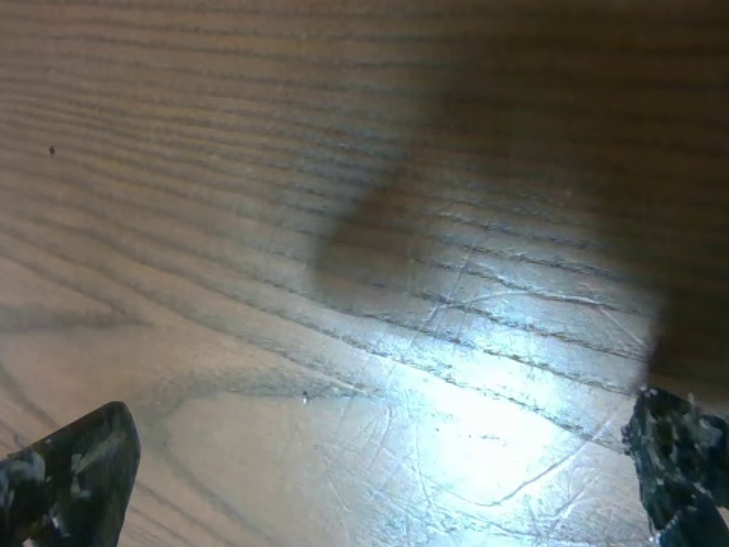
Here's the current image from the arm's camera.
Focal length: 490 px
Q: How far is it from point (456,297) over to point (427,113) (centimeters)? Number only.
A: 4.1
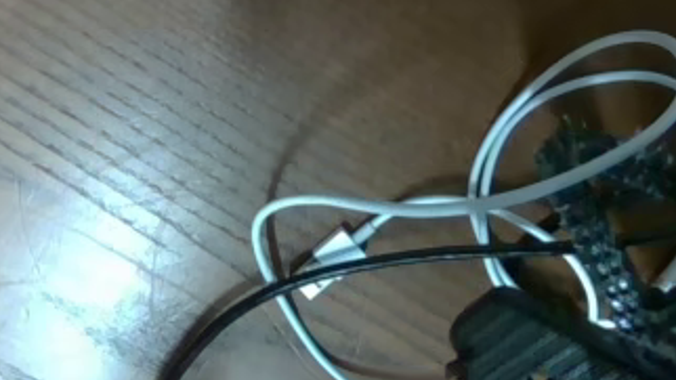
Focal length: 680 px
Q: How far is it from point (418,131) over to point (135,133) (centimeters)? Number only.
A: 9.4
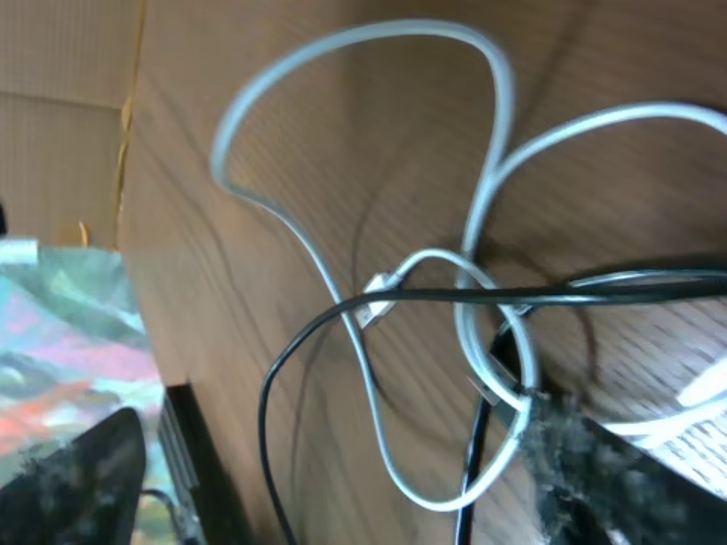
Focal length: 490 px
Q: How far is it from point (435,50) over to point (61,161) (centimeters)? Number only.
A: 59.4
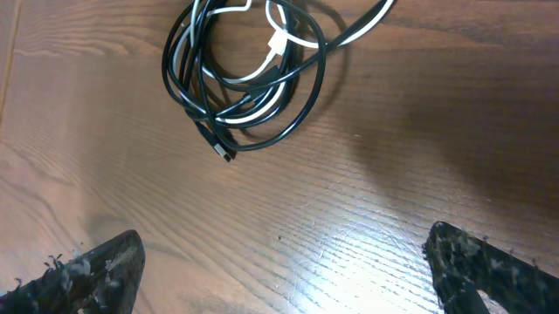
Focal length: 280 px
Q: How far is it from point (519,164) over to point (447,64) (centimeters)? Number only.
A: 5.8
